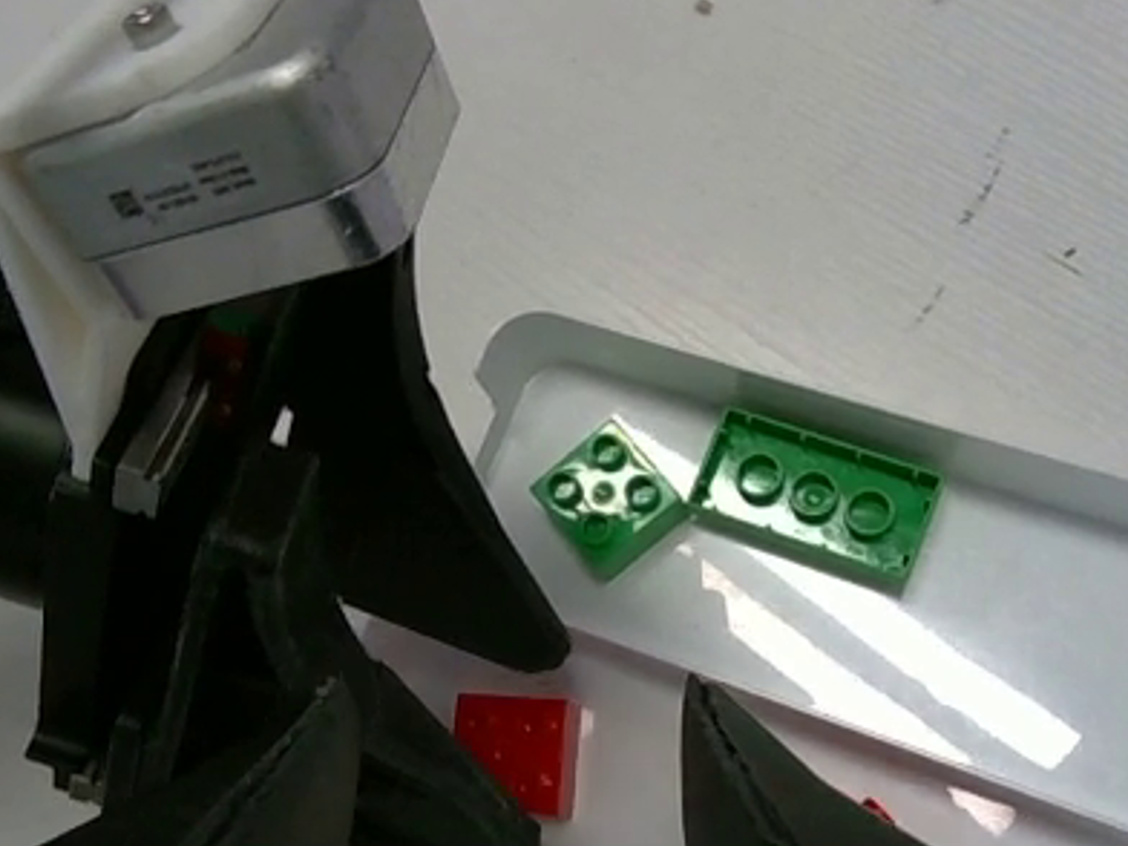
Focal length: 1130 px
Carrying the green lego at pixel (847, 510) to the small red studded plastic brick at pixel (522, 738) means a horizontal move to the left in the frame.
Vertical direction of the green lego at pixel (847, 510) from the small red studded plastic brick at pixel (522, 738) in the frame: up
